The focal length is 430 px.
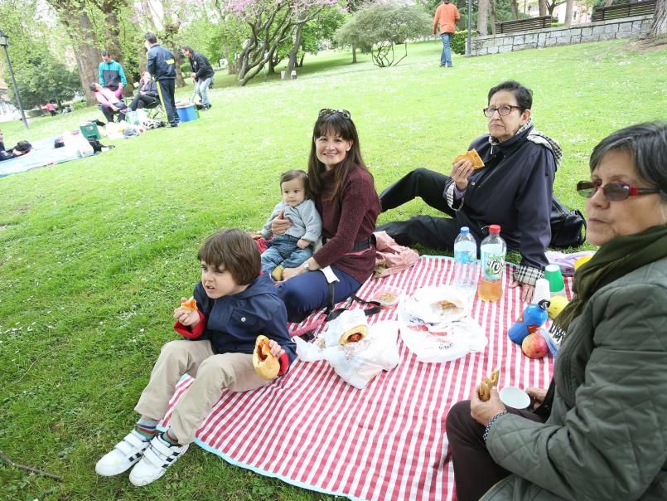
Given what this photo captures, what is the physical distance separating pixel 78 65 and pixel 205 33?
6591 mm

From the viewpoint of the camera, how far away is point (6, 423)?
2999 millimetres

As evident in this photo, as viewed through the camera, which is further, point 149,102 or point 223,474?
point 149,102

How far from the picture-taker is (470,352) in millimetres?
3137

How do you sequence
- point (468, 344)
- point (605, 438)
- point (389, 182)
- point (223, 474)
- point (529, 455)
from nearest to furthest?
point (605, 438)
point (529, 455)
point (223, 474)
point (468, 344)
point (389, 182)

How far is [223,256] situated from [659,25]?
16.5 meters

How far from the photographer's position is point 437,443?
249 centimetres

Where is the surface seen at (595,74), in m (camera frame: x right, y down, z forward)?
(6.99, -4.70, 11.31)

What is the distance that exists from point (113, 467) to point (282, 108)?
39.0 feet

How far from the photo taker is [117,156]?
9.91 m

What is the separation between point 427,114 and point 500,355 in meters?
7.79

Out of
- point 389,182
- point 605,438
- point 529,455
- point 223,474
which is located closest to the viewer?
point 605,438

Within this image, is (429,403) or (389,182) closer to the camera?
(429,403)

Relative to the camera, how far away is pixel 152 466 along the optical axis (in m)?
2.47

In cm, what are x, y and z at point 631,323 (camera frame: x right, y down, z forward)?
(80, 19, 114)

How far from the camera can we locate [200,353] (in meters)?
2.82

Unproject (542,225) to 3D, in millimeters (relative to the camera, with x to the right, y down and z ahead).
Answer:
(1739, -211, 3550)

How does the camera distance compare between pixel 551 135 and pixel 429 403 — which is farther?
pixel 551 135

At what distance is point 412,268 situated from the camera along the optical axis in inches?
171

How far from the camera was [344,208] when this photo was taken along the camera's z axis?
11.8 ft

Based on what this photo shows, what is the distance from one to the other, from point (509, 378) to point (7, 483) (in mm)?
3143

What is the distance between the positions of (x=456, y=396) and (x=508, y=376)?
39cm

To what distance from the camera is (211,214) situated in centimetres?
598
